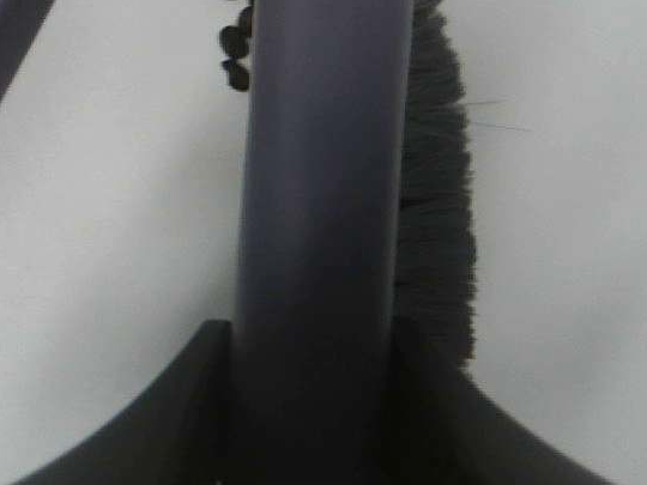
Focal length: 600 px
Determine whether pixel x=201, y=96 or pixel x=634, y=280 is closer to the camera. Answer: Pixel x=201, y=96.
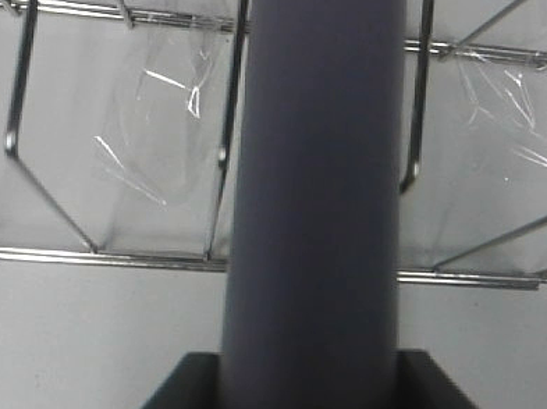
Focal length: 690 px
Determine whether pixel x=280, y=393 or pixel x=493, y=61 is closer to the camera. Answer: Pixel x=280, y=393.
